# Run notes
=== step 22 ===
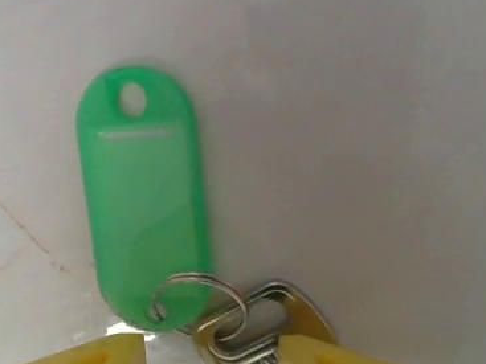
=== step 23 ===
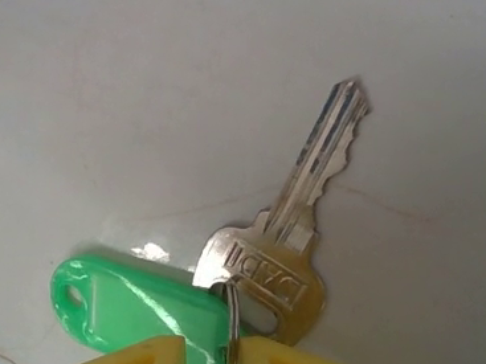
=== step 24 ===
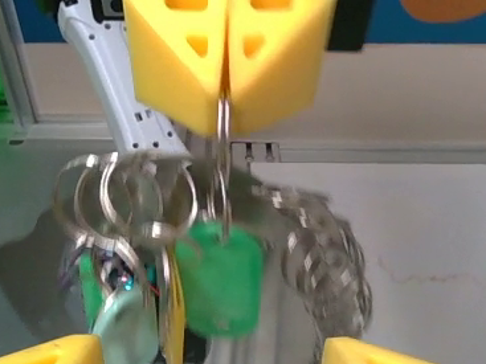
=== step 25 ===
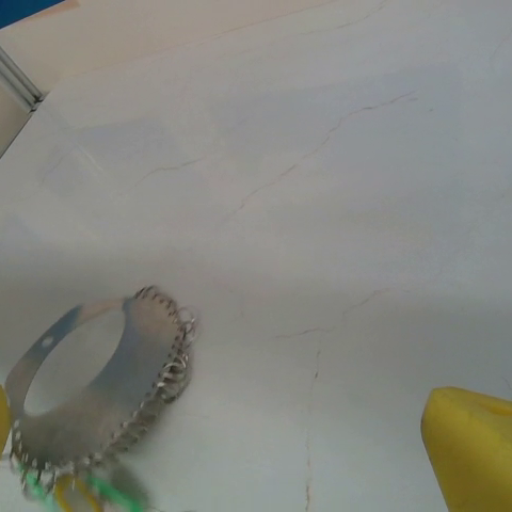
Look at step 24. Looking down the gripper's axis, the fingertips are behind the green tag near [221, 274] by 0.03 m.
